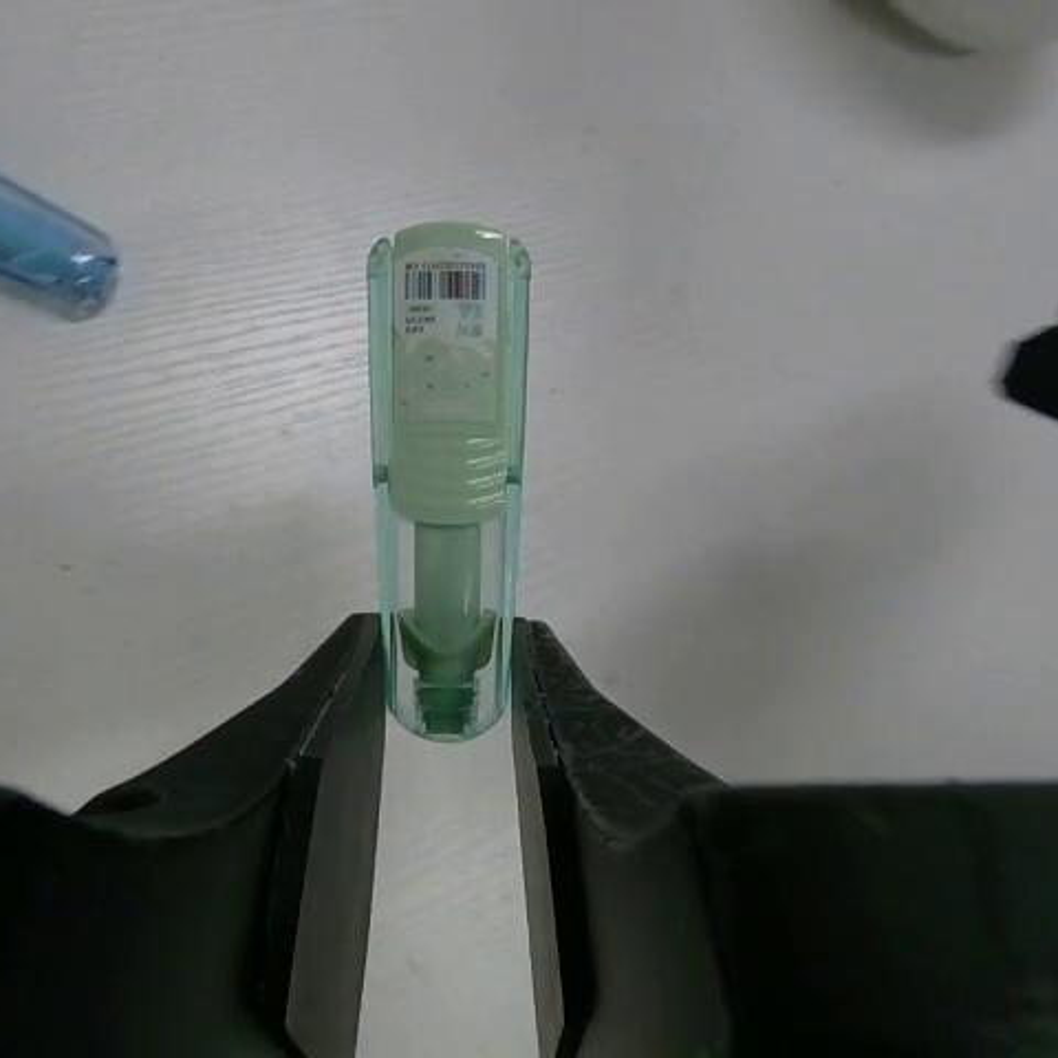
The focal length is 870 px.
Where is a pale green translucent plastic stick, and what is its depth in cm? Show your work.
Location: (450, 444)
Opposite edges: (449, 223), (449, 739)
Size in pixels = 739 − 223 = 516 px
Real size ≈ 8.3 cm
Distance = focal length × real size ÷ size in pixels = 870 × 8.3 ÷ 516 = 14.0 cm
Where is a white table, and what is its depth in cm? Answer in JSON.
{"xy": [763, 552], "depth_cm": 28.9}
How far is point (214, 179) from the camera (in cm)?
23.7
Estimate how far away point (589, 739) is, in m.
0.090
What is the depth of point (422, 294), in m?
0.136
